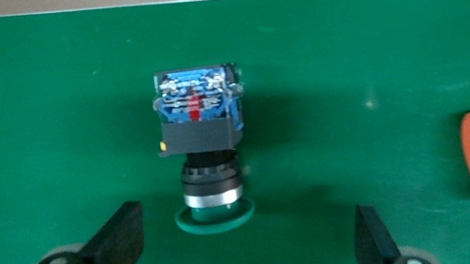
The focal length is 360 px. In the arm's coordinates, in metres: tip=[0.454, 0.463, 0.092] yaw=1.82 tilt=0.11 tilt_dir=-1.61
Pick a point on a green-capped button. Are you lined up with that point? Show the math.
Green-capped button: at (201, 137)
Where the gripper would land: (260, 191)
Error right in the picture ≈ -0.022 m
Error up in the picture ≈ 0.036 m
Picture right, in the arm's axes = (cos(yaw), sin(yaw)) = (cos(1.82), sin(1.82)) = (-0.247, 0.969)
Picture up, in the arm's axes = (-sin(yaw), cos(yaw)) = (-0.969, -0.247)
Move = error right × picture right + error up × picture up = -0.022 × (-0.247, 0.969) + 0.036 × (-0.969, -0.247) = (-0.029, -0.030) m
Target = tip + move = (0.454, 0.463) + (-0.029, -0.030) = (0.425, 0.433) m
Distance to move = √((-0.029)² + (-0.030)²) = 0.042 m
Lined up (within 0.02 m)? 0.042 ≥ 0.02, so no
